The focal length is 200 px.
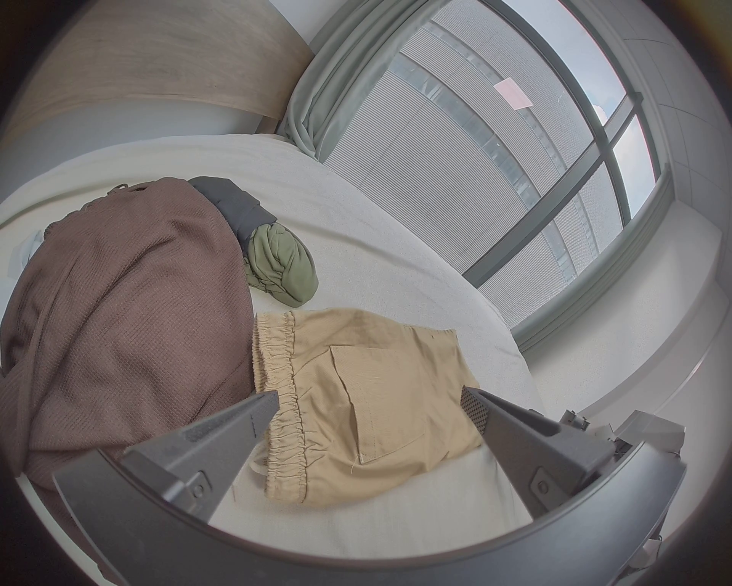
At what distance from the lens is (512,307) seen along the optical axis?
147.5 cm

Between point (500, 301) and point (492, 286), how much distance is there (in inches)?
8.01

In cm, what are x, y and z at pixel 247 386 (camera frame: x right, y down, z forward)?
(-10.1, 7.9, 14.4)

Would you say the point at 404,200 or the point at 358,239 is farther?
the point at 404,200

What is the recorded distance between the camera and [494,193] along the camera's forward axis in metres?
1.064

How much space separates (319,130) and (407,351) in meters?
1.086

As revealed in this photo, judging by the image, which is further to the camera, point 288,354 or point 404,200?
point 404,200

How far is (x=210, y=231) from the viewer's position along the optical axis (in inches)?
6.58

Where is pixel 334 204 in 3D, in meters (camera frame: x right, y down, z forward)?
(-0.101, -0.281, 0.588)

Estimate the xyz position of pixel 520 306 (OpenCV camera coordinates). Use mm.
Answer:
(1362, 113, 1466)

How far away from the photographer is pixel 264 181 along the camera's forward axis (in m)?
0.406

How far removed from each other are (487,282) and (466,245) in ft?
1.104

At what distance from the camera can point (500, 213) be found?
1.142 metres

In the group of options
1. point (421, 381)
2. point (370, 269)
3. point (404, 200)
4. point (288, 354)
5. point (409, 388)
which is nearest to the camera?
point (288, 354)

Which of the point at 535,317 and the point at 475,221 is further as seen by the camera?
the point at 535,317

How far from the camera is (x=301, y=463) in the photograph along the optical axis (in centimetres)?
11.3

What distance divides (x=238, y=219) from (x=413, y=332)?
325mm

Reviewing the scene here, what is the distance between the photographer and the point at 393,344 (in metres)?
0.283

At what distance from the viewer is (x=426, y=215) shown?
3.924ft

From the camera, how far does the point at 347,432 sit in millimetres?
146

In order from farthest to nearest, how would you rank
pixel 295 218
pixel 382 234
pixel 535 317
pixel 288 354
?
pixel 535 317
pixel 382 234
pixel 295 218
pixel 288 354

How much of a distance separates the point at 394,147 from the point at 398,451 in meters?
1.288

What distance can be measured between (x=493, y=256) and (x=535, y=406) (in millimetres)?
1023
